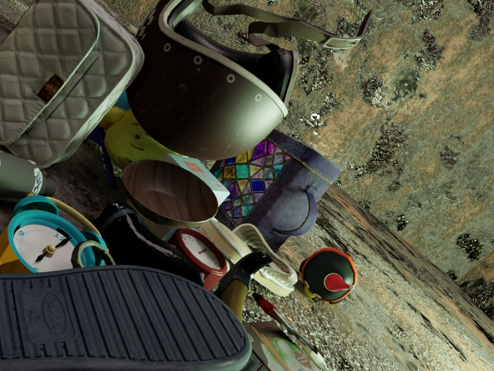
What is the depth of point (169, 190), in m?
0.570
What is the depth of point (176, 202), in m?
0.650
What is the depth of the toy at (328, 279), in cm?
88.0
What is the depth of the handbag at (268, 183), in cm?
88.2
